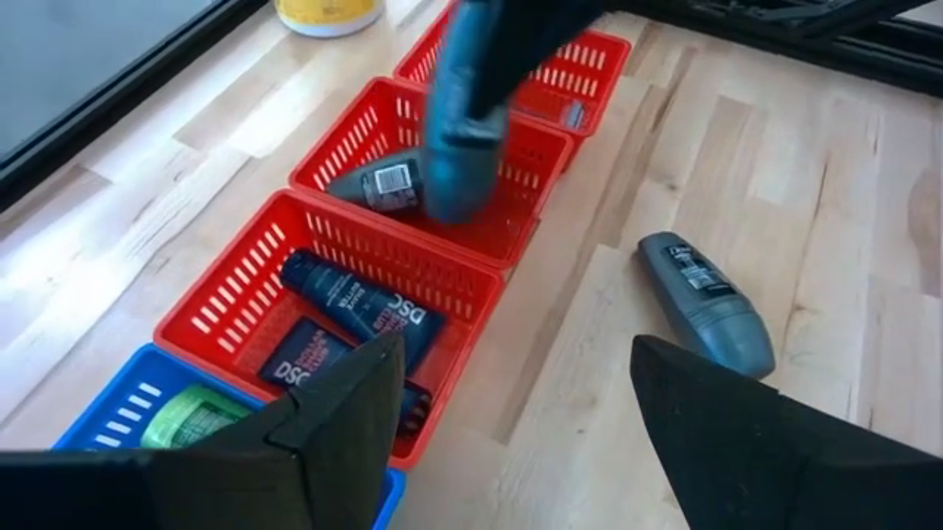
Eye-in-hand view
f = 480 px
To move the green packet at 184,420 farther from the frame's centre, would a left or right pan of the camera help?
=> right
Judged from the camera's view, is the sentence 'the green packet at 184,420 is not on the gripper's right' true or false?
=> true
